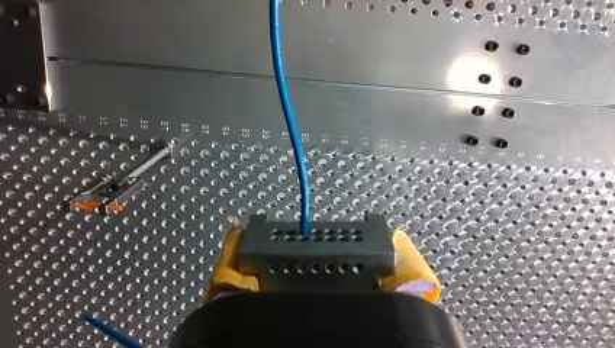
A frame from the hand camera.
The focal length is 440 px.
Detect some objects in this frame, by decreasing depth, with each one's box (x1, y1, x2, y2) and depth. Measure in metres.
black screw: [493, 138, 509, 149]; 0.439 m
black screw: [464, 135, 479, 146]; 0.435 m
black screw: [0, 93, 15, 106]; 0.418 m
silver metal clamp: [62, 142, 173, 216]; 0.305 m

